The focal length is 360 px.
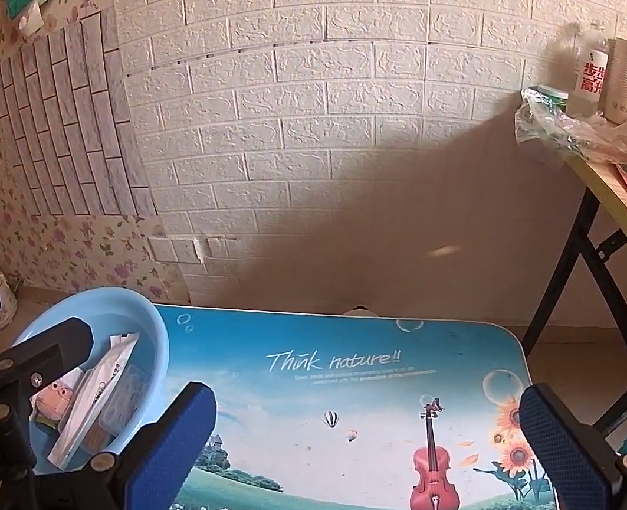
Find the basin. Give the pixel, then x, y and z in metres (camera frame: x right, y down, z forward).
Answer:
[148,340], at (-0.177, 0.086, 0.348)

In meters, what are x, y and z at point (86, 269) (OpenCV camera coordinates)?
(-0.879, 0.039, 1.190)

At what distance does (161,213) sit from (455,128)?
78.3 cm

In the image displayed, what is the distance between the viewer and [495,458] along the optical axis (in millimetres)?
267

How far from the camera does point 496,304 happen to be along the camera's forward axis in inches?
35.67

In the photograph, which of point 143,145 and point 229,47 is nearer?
point 229,47

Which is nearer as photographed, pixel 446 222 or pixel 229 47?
pixel 229 47

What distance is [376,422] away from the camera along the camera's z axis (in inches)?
12.66

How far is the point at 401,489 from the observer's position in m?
0.260

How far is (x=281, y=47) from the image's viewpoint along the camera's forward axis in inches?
25.21

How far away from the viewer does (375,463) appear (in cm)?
28.6

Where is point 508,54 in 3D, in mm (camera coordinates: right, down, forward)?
(355, -398, 543)

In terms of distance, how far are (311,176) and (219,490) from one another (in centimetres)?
66.3

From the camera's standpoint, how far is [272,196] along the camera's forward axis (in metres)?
0.855

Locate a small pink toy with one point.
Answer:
(52,396)

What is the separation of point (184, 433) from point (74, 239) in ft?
4.359

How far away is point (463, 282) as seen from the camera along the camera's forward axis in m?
0.887

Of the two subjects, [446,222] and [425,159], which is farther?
[446,222]

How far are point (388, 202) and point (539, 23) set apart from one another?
51.9 cm
